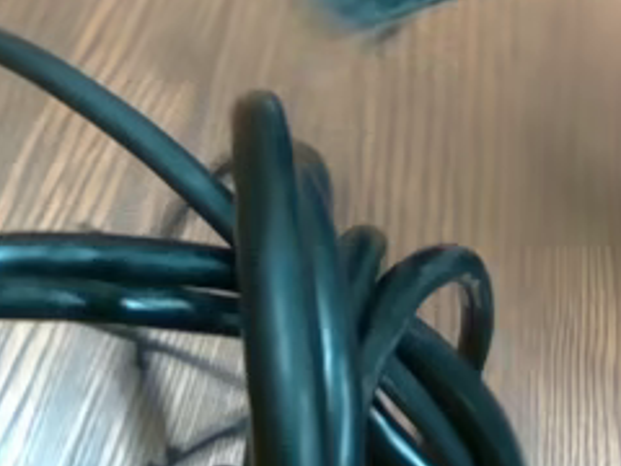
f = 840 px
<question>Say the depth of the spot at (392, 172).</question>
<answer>Maybe 45.8 cm.</answer>
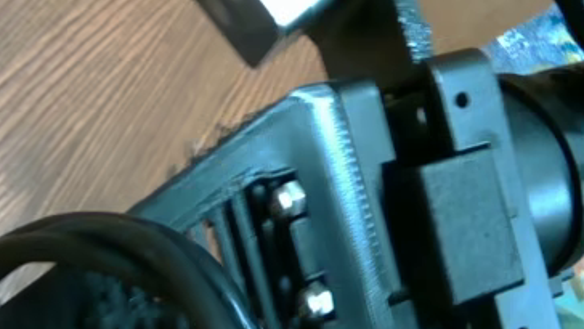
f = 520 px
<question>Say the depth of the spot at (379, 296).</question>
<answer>Maybe 10.1 cm.</answer>
